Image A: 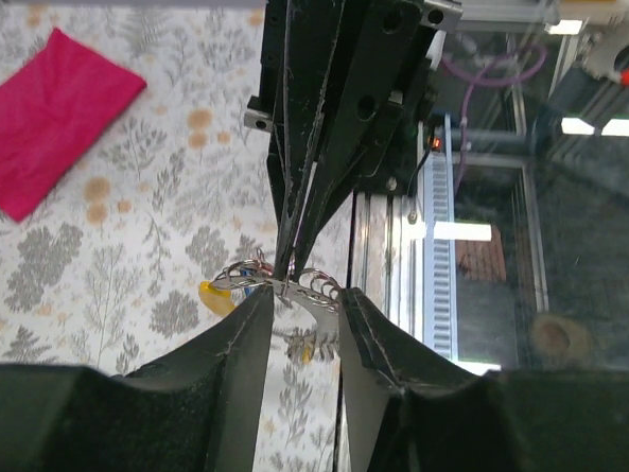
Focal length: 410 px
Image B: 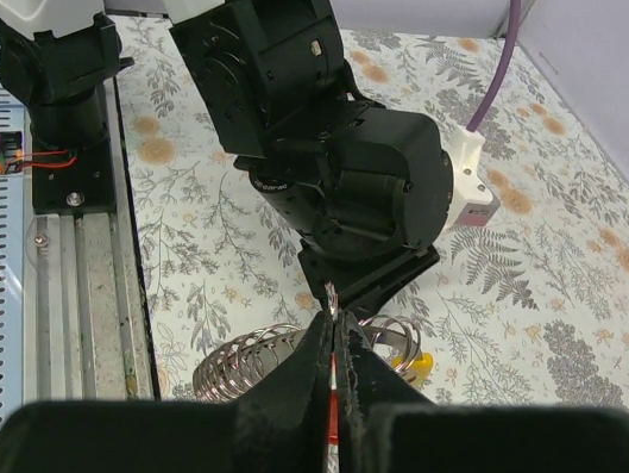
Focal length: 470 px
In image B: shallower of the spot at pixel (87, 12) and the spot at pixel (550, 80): spot at pixel (87, 12)
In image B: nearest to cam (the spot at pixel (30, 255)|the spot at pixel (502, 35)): spot at pixel (30, 255)
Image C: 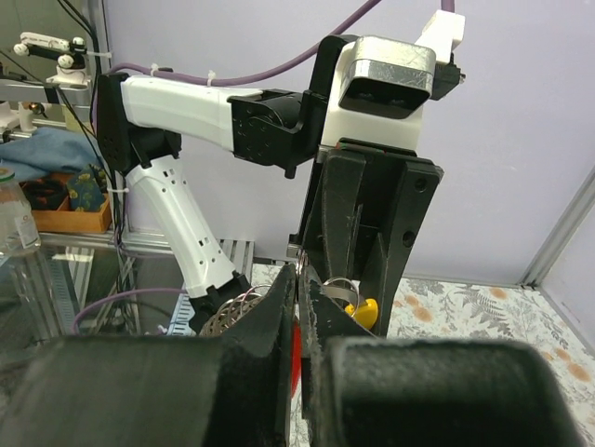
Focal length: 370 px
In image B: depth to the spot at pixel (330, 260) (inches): 13.7
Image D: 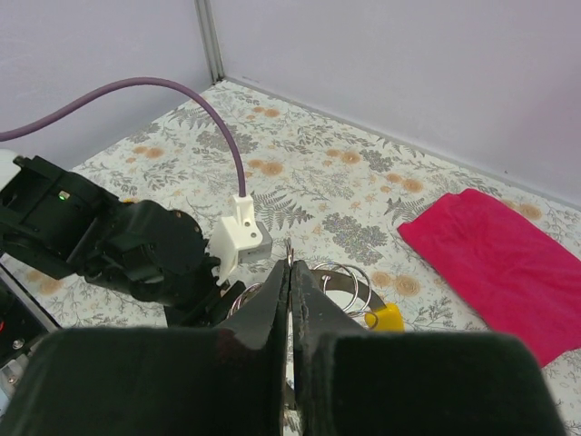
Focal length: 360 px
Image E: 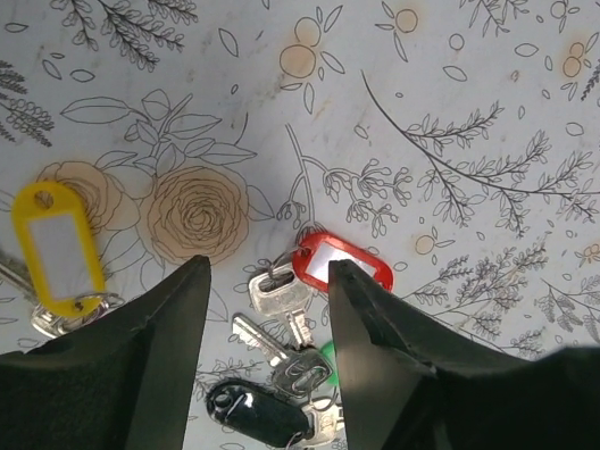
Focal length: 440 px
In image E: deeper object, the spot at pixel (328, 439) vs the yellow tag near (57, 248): spot at pixel (328, 439)
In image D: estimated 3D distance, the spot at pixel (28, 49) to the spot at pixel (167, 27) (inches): 12.8
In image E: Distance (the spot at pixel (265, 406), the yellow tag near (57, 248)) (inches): 4.2
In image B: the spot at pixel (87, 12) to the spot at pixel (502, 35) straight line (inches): 31.8
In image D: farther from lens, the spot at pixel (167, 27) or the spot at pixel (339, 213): spot at pixel (167, 27)
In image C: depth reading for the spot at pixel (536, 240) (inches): 35.0
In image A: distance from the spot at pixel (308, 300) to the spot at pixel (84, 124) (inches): 22.5
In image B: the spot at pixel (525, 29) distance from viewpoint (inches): 35.2
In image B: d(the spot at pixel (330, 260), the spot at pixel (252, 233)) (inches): 6.1
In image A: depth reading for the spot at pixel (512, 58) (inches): 26.0
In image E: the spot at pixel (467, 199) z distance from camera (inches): 7.4
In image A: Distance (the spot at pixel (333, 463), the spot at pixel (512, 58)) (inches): 25.5
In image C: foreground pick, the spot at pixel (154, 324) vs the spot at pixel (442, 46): spot at pixel (442, 46)
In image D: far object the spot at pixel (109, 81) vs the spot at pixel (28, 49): spot at pixel (109, 81)
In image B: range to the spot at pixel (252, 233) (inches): 19.0
